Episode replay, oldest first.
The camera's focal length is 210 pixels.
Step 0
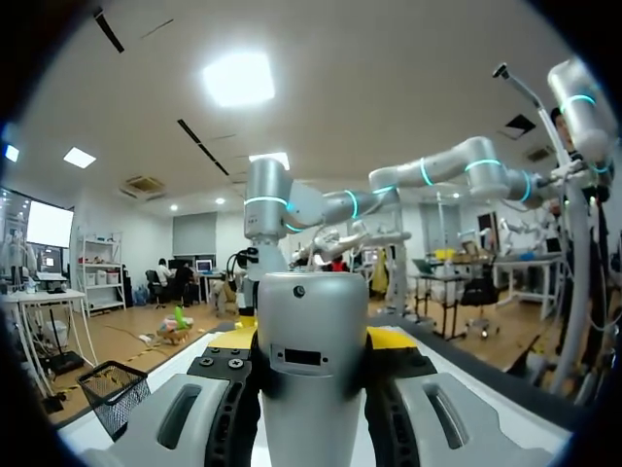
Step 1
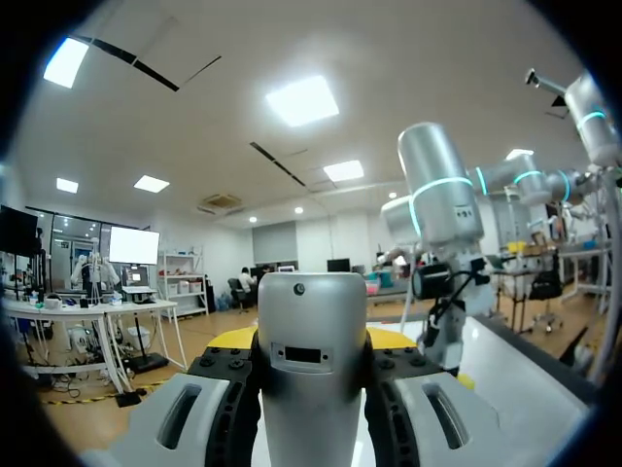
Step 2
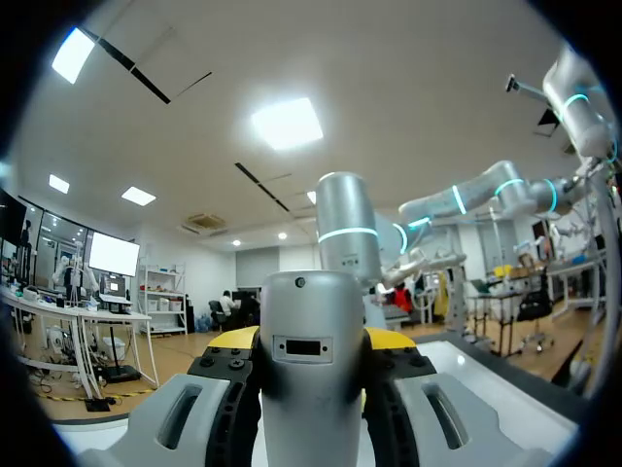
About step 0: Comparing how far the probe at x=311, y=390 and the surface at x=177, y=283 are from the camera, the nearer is the probe at x=311, y=390.
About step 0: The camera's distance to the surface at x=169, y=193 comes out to 11.9 feet.
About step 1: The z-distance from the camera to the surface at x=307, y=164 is 10.4 feet.
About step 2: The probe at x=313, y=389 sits 0.2 feet from the camera.
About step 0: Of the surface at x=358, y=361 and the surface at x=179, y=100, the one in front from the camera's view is the surface at x=358, y=361.
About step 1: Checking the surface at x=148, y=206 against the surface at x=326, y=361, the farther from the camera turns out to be the surface at x=148, y=206.
